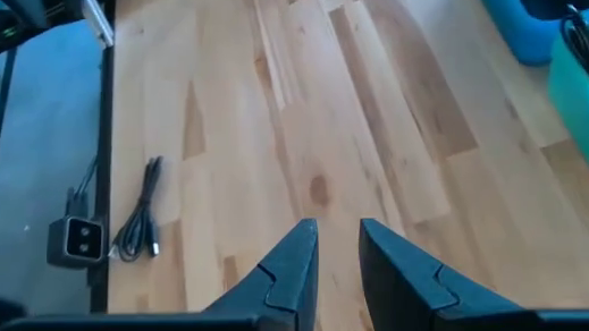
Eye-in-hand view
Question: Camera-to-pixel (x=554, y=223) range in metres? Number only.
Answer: 0.288

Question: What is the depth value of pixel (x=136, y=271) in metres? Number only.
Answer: 0.400

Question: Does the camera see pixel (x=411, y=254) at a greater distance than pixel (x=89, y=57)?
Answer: no

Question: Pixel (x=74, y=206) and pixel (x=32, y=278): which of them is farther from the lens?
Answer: pixel (x=32, y=278)

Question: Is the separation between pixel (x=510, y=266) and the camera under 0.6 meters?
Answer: yes

